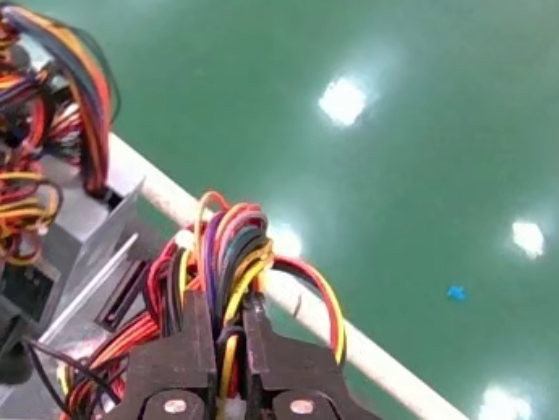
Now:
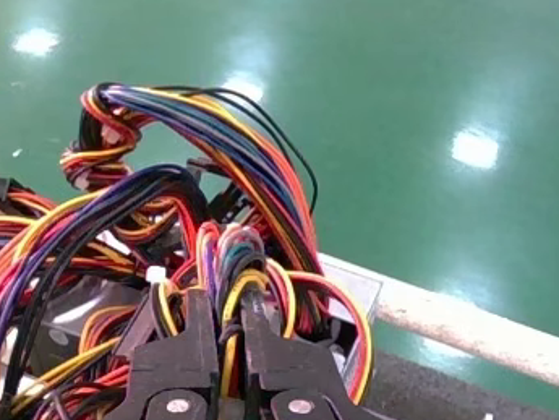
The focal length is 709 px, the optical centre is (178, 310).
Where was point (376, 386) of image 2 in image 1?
[144, 249]
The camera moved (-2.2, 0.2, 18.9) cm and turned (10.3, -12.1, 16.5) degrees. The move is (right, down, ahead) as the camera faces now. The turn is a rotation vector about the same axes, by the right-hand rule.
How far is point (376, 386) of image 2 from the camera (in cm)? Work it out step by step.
Same point in image 1: (144, 249)
Lens distortion: small
With the camera's turn undone = (144, 249) rotated by (-10.3, 12.1, -16.5) degrees = (295, 366)
Parallax in x = 295 - 376 = -81 px
Pixels from centre = 295 - 178 = 117 px
Depth = (focal length * move right - pixels from centre * move ahead) / parallax = (709 * (-2.2) - 117 * 18.9) / (-81) = (-1559.8 - 2211.3) / (-81) = -3771.1 / (-81) = 46.6 cm
